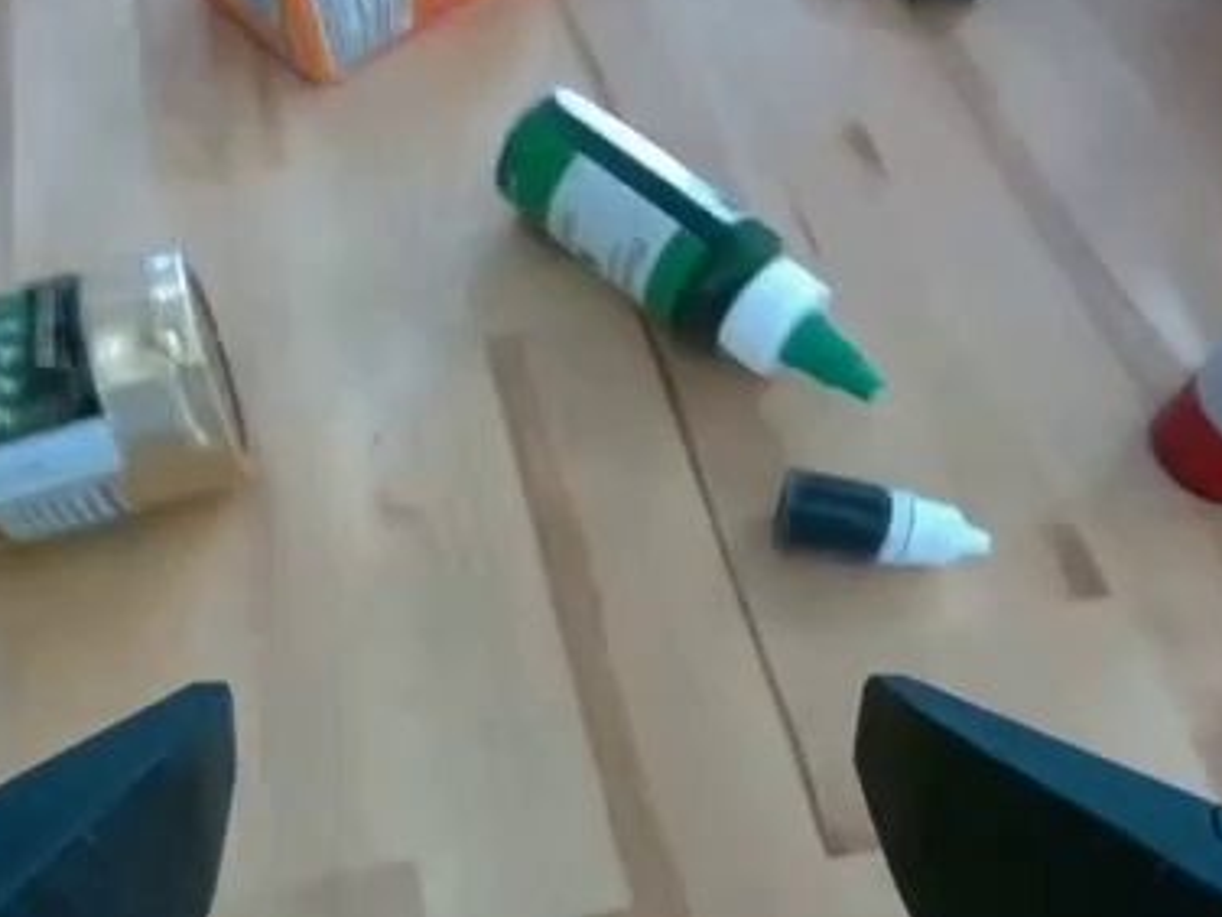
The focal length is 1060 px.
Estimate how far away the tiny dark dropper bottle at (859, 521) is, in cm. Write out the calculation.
Real size ~ 5.0 cm
Edge pixels: (779, 505), (989, 548)
Size in the image = sqrt((989 - 779)**2 + (548 - 505)**2) = 214 px
Distance from the camera = focal length * real size / size in the image = 1060 * 5.0 / 214 = 24.8 cm
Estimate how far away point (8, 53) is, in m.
0.36
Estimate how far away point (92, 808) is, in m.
0.07
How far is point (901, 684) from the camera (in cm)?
10.4
